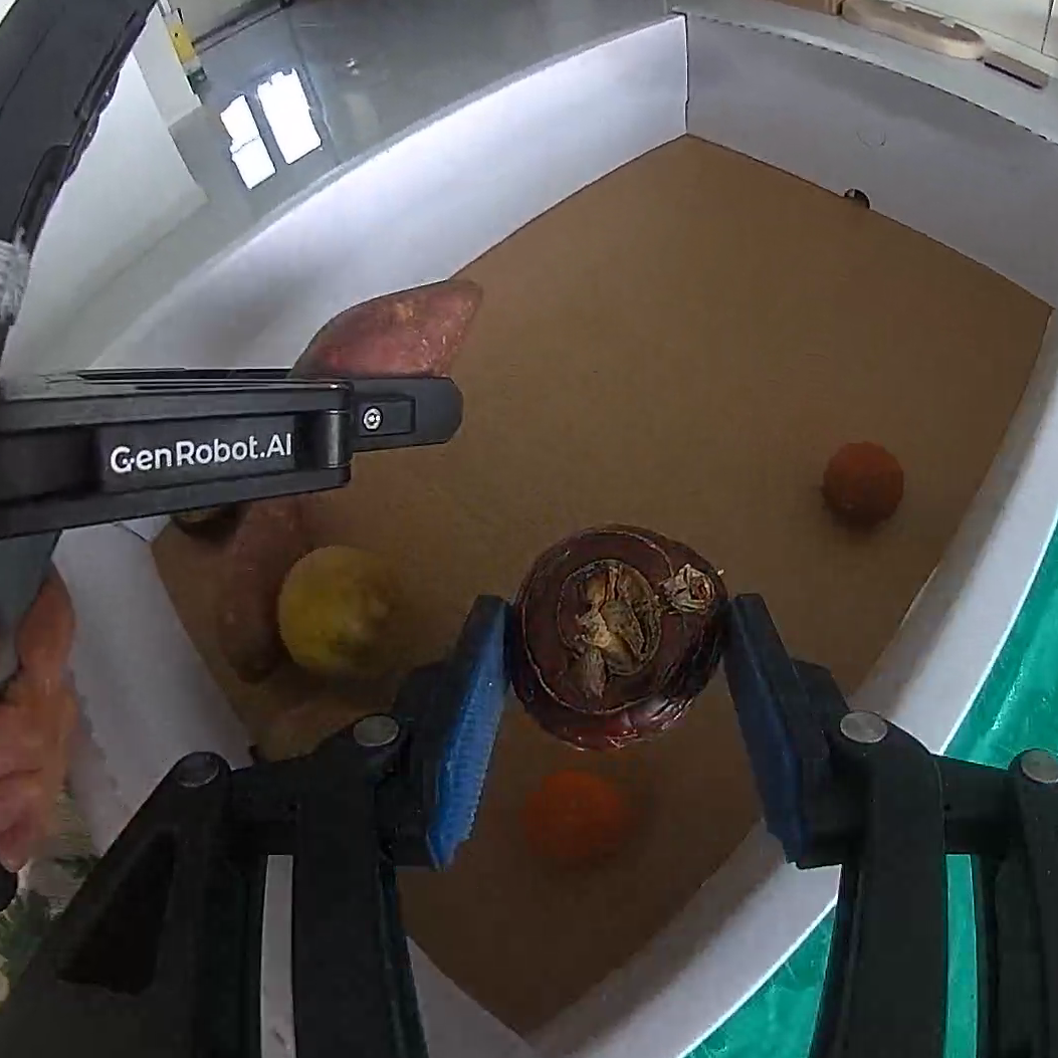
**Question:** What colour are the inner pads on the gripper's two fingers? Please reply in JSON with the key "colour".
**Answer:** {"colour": "blue"}

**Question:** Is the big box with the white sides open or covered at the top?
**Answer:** It is open at the top.

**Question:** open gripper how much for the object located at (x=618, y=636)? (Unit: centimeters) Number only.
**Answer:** 3.8

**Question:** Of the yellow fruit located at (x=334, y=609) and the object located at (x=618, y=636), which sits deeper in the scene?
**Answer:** yellow fruit

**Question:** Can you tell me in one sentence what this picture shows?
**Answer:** A black gripper holds a dark reddish, round item with a dried top over a white-walled box with a brown bottom, where several pieces of produce lie, while another black device marked GenRobot.AI reaches in from the left.

